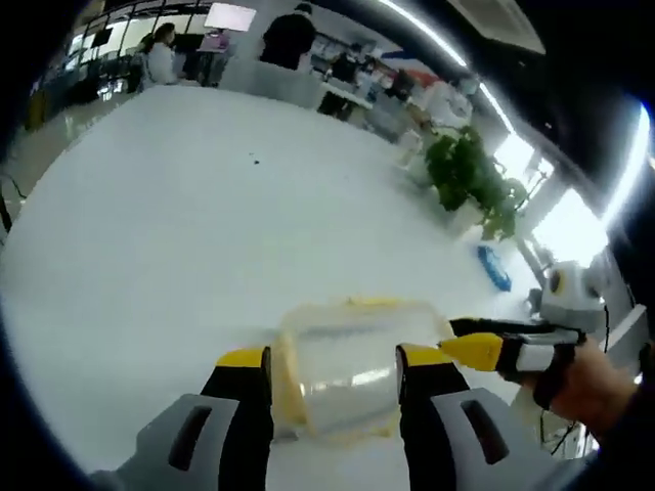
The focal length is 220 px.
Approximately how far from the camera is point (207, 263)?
0.208 meters

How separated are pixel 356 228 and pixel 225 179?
0.235 metres

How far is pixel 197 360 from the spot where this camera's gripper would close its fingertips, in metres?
0.127

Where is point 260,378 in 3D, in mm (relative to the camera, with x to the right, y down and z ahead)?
(-29, 53, 71)

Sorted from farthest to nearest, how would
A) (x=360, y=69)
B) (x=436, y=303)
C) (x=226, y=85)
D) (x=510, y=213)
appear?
1. (x=360, y=69)
2. (x=226, y=85)
3. (x=510, y=213)
4. (x=436, y=303)

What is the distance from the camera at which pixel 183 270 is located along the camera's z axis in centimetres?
18.8

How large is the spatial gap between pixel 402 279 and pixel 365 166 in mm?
398

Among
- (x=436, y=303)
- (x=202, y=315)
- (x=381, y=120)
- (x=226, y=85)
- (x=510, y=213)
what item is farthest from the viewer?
(x=381, y=120)

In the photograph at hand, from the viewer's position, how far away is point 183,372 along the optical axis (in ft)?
0.414

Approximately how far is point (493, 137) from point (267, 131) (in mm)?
5899

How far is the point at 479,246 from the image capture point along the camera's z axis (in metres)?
0.619

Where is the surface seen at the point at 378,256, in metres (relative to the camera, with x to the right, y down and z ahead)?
(0.072, 0.017, 0.348)

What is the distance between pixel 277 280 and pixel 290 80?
2.931ft

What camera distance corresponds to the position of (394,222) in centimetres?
45.2

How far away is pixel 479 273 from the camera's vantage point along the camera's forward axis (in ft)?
1.694

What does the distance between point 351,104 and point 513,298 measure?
3.164m

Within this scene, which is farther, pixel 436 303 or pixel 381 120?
pixel 381 120

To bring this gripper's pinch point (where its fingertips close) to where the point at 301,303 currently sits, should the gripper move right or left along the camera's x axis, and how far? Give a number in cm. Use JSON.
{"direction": "left", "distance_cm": 3.3}

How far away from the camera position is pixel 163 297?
0.158 meters

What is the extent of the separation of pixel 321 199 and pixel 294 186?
0.181 ft

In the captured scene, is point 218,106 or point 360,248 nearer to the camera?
point 360,248

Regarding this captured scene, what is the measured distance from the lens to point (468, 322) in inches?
7.88

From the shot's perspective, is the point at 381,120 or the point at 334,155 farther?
the point at 381,120

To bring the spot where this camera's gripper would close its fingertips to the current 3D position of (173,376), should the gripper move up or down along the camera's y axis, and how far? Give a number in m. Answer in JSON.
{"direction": "down", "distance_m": 0.058}

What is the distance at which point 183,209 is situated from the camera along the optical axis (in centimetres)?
23.4

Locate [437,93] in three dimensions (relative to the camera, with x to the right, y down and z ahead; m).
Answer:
(0.674, -0.990, 1.031)

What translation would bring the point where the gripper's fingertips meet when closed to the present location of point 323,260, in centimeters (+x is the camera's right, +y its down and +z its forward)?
(-1.1, -3.1, 16.6)
